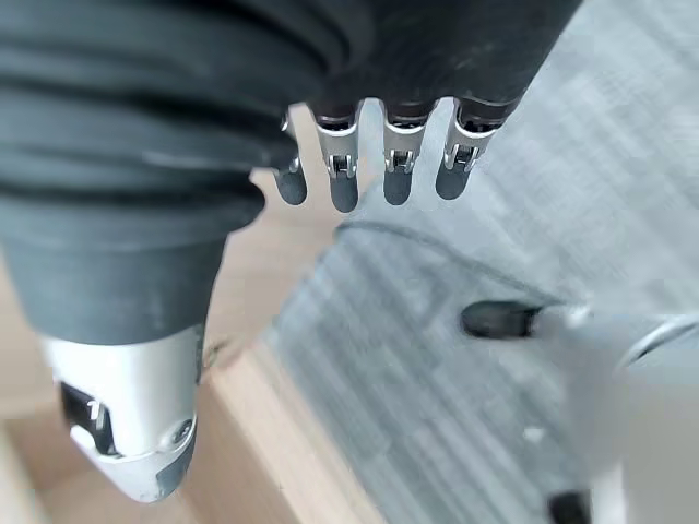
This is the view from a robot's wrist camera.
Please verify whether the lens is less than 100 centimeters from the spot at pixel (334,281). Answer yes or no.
yes

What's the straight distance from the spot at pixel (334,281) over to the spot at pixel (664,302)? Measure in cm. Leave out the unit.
50.6

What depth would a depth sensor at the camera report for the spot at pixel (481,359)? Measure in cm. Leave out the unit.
58.0

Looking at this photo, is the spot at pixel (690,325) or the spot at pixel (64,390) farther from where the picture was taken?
spot at pixel (690,325)

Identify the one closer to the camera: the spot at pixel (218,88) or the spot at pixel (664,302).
spot at pixel (218,88)

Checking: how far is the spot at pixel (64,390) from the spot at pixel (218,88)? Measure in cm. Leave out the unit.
6.8

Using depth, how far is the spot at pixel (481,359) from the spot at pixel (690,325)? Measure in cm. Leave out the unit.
37.3

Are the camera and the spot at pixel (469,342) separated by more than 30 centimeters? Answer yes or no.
yes

